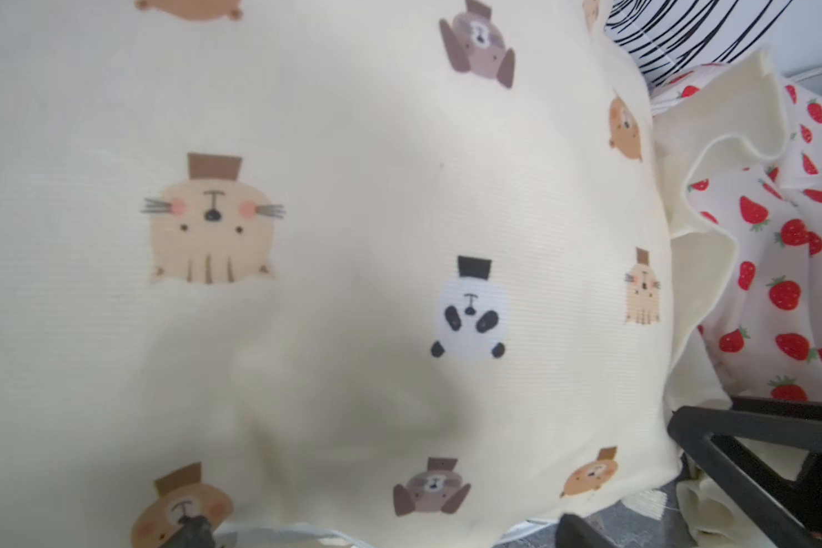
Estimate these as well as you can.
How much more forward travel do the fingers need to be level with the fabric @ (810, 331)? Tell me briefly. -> Approx. 13.0 cm.
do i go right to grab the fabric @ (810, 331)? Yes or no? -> Yes
